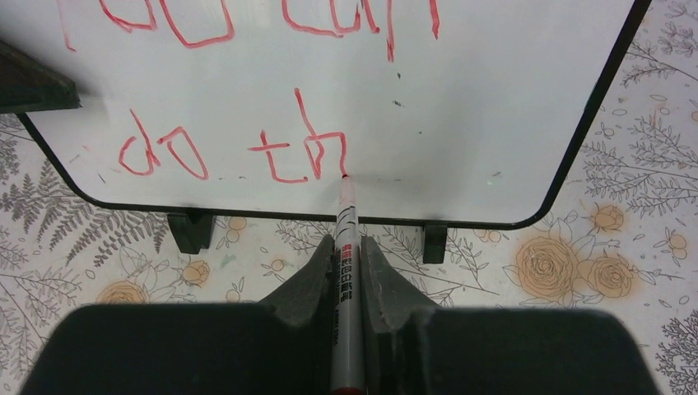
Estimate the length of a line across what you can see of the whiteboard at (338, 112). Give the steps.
Physical span ~ 27.5 cm
Edges: (45, 112), (583, 112)
Apparent span = 583 - 45 = 538 px
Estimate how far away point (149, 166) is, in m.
0.211
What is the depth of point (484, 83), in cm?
15.7
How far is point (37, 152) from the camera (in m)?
0.276
